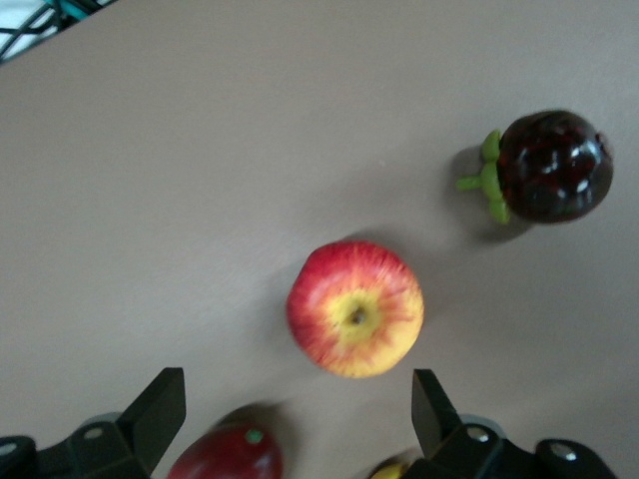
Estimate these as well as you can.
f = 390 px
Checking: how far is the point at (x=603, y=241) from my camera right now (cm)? 23.8 cm
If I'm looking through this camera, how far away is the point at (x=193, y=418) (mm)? 266 mm
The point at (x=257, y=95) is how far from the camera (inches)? 10.1 in
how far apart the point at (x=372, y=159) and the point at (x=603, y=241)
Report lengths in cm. 15.2 cm
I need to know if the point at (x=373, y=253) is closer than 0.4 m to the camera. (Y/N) Y
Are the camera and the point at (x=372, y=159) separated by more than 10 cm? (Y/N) Y
